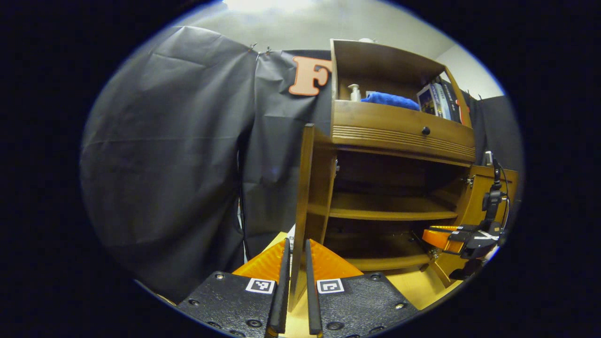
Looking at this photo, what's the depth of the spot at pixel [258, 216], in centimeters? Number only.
72.5
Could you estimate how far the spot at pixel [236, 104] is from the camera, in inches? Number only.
21.7
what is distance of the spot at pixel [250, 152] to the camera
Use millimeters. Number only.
663
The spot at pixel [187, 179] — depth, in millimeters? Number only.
386
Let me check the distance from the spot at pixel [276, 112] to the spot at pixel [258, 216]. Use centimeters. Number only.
60.7
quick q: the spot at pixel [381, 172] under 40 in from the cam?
Yes
